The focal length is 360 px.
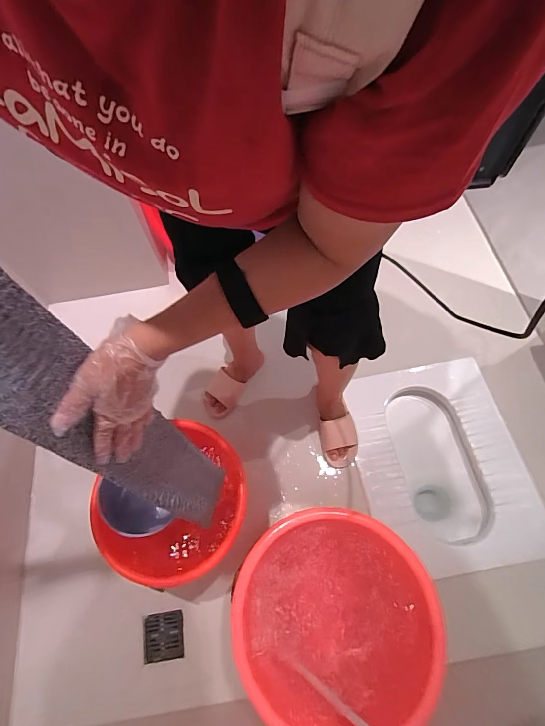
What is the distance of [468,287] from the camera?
1.36 m

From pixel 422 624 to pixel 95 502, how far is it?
26.11 inches

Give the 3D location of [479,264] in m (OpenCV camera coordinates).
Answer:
(0.753, -0.358, 1.340)

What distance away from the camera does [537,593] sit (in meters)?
0.87

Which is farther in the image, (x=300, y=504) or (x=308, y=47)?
(x=300, y=504)

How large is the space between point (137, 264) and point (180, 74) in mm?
1164

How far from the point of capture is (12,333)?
0.974ft

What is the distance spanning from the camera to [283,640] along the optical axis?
0.66 metres

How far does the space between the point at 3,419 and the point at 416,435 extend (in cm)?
105.7

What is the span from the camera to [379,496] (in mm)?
961

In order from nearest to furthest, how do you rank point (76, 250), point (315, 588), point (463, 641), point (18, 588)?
1. point (315, 588)
2. point (463, 641)
3. point (18, 588)
4. point (76, 250)

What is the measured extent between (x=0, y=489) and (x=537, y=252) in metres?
1.82

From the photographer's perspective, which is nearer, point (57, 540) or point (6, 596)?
point (6, 596)

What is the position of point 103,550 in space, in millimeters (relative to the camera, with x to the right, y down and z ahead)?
(-331, 367, 687)

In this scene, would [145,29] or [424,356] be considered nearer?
[145,29]

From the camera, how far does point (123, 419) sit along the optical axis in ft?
1.23

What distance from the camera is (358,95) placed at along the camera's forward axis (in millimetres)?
157

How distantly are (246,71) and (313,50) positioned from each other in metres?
0.03

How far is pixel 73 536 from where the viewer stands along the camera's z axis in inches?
40.16

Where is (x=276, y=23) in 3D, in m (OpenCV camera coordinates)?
(0.001, -0.115, 0.123)

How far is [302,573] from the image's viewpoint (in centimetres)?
69.5

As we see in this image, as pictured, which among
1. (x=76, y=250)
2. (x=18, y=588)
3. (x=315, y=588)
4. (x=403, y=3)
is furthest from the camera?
(x=76, y=250)

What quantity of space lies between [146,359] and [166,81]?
0.767ft
